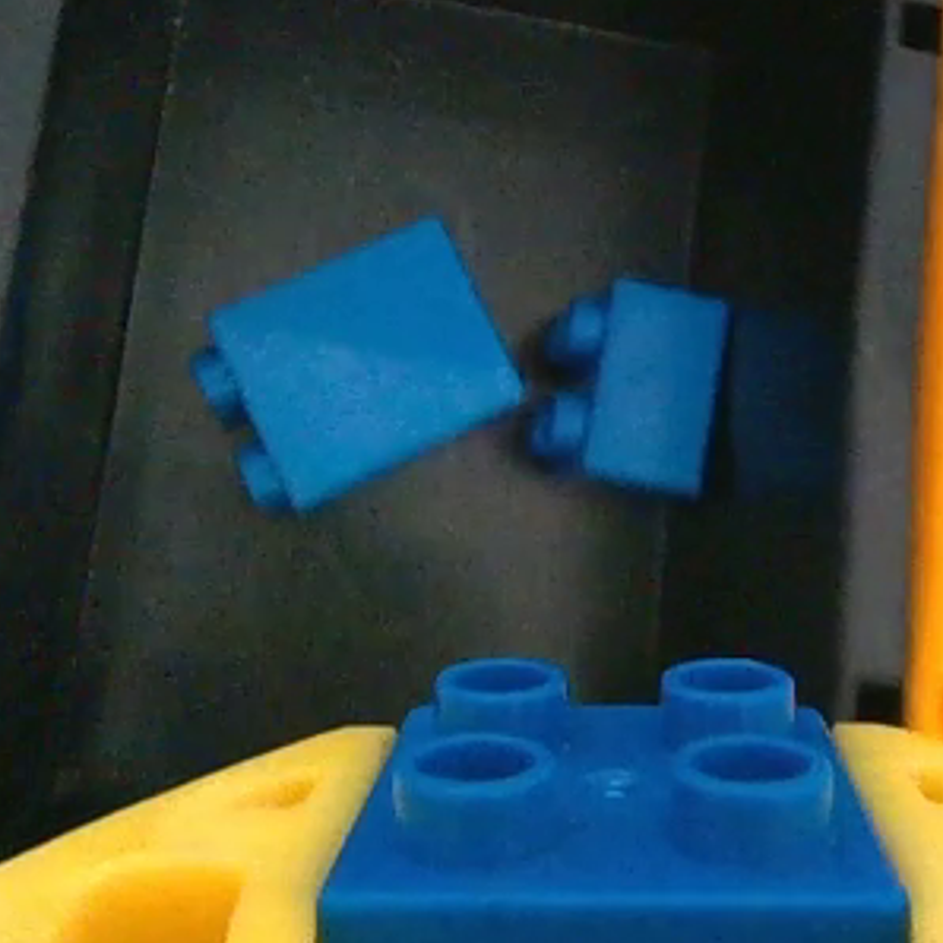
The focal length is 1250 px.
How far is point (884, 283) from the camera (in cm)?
16.1
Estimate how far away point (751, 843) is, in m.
0.073
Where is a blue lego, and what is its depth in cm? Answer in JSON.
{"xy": [637, 897], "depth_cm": 7.0}
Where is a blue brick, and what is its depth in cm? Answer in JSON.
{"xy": [643, 343], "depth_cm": 20.0}
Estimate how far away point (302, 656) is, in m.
0.210
